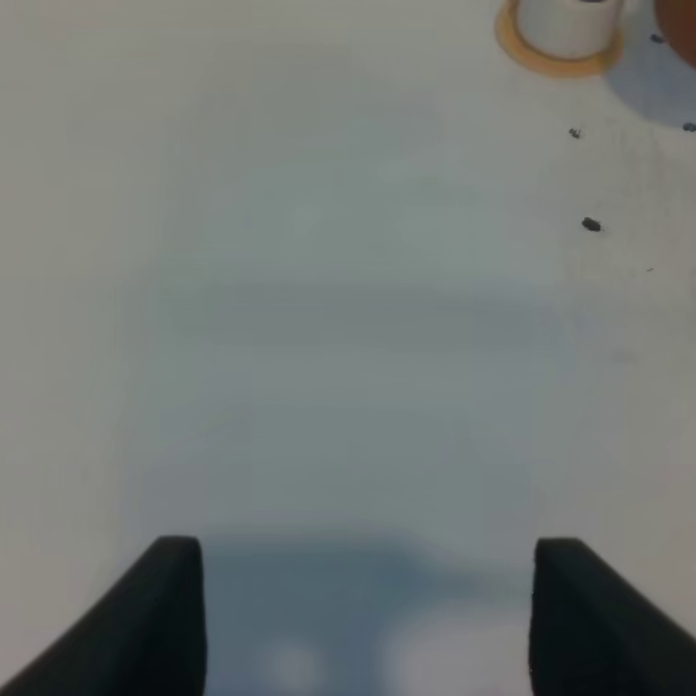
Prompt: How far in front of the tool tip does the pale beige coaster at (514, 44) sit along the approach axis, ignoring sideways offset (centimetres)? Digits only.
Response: 40.4

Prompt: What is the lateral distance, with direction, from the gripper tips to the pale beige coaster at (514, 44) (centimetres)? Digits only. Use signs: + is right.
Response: 8.6

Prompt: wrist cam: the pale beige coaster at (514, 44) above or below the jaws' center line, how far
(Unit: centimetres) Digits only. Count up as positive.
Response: 4.2

